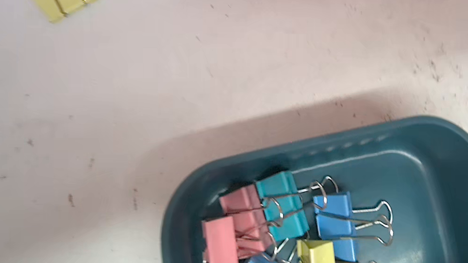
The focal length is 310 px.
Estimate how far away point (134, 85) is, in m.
0.30
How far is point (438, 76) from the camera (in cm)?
31.0
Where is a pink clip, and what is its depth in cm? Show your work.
Position in the image: (219, 255)
Opposite edges: (203, 257), (238, 252)
Size in the image = √((238 − 203)² + (257 − 252)²) = 35 px
Actual size ≈ 2.7 cm
Depth = focal length × actual size / size in the image = 310 × 2.7 / 35 = 23.9 cm
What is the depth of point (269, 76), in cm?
30.3
